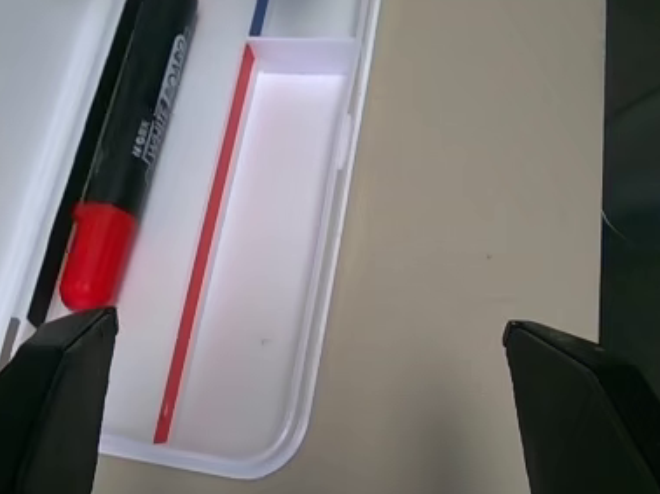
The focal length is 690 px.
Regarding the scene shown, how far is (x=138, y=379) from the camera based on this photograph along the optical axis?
19.2cm

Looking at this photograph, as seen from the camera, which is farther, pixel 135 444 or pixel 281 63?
pixel 281 63

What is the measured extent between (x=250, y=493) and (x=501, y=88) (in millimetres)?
146

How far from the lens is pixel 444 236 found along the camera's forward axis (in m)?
0.207

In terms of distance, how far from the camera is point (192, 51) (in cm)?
24.2

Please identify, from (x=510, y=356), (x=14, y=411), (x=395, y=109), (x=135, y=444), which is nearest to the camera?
(x=14, y=411)

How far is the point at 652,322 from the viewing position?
94.4 centimetres

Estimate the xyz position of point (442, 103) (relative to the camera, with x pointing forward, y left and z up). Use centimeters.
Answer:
(22.7, -3.5, 4.5)

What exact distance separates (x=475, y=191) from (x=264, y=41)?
8.3cm

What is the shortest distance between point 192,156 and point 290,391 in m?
0.085

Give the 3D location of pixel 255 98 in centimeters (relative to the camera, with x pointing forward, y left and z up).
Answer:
(23.3, 2.5, 4.9)

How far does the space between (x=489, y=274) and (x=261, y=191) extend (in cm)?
7.4

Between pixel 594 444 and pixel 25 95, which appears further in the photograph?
pixel 25 95

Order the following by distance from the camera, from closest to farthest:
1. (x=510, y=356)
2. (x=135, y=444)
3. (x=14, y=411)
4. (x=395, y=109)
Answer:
1. (x=14, y=411)
2. (x=510, y=356)
3. (x=135, y=444)
4. (x=395, y=109)

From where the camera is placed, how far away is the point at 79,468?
0.321ft

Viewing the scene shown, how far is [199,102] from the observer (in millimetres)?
232

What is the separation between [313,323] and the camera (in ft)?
0.642

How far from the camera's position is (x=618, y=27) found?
3.808 ft

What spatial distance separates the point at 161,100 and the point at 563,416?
0.167 m

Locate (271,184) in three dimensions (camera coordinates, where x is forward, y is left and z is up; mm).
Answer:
(218, 19, 19)

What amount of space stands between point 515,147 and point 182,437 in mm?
131

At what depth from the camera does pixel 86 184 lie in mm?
213
